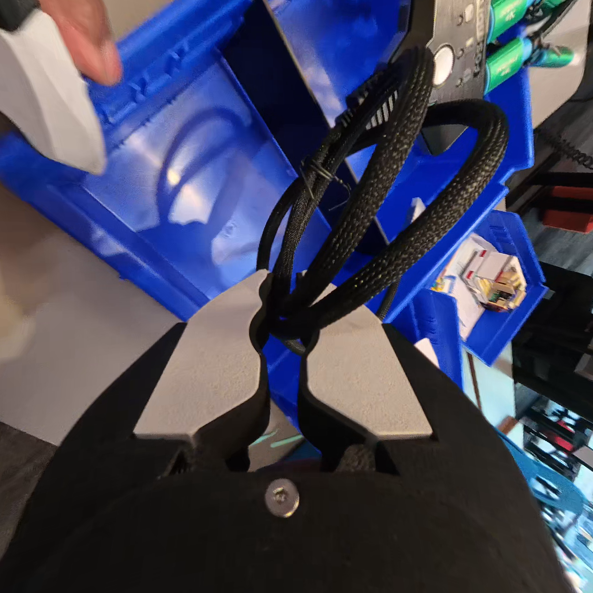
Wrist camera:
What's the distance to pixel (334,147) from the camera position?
5.7 inches
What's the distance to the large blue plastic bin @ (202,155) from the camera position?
8.6 inches
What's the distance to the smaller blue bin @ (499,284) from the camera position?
24.0 inches
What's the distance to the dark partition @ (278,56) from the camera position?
6.8 inches
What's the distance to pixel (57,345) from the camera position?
8.6 inches
